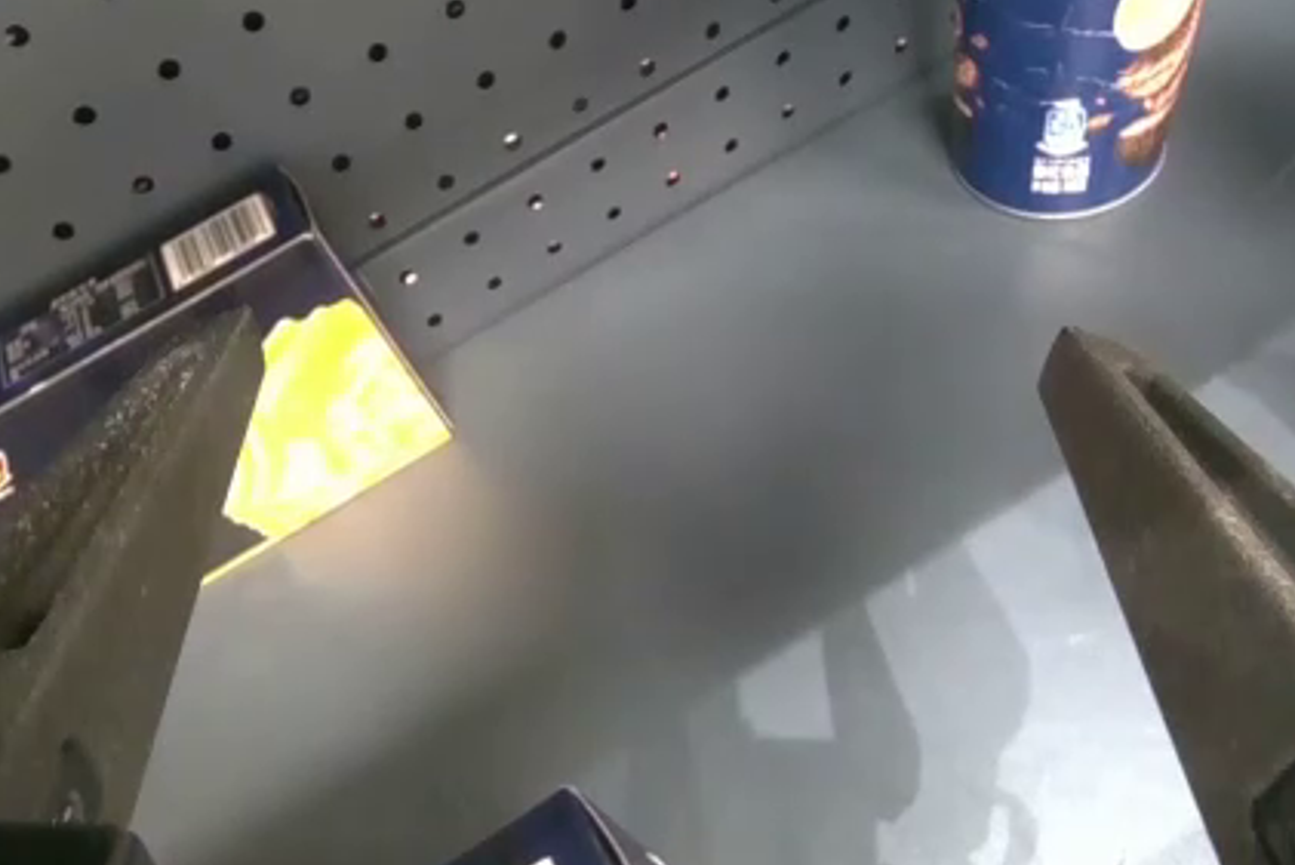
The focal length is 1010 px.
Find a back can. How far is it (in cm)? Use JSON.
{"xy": [1081, 32], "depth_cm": 27.4}
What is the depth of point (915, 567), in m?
0.283
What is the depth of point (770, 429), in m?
0.318
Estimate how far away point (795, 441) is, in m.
0.314
